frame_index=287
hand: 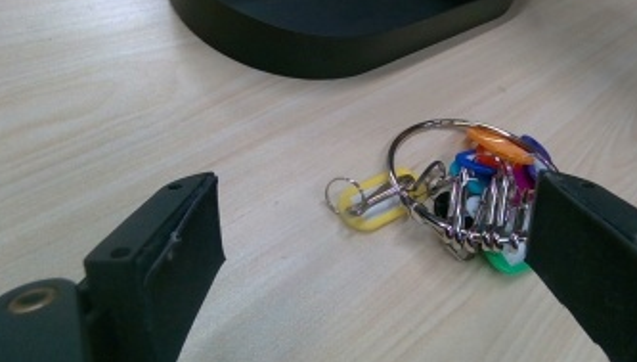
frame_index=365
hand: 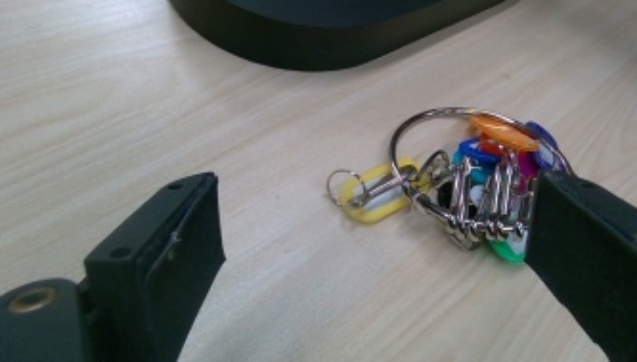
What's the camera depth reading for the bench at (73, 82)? 18.9 cm
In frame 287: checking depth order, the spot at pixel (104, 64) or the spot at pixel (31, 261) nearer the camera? The spot at pixel (31, 261)
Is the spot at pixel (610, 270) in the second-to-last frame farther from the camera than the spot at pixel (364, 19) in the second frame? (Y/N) N
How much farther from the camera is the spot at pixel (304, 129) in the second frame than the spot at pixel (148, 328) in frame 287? 13.5 cm
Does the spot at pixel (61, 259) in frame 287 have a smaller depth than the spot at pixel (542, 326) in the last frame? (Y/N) Y
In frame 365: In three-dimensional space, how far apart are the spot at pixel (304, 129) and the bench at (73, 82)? 10.6 cm
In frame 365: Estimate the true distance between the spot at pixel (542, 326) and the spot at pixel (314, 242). 10.1 cm
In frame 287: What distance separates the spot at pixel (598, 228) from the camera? 7.3 cm
